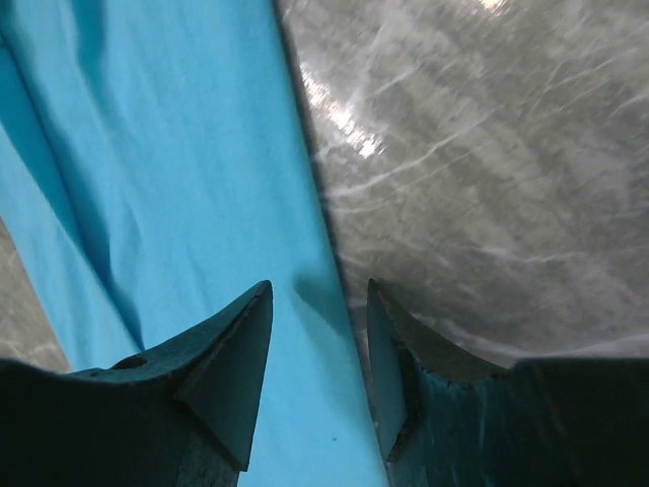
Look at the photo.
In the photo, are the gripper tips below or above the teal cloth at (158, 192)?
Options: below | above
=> below
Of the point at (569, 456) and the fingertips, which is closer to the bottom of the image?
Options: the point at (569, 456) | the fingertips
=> the point at (569, 456)
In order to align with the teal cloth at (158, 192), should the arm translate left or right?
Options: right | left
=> left
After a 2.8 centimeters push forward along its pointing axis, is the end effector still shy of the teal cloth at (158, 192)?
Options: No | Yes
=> Yes
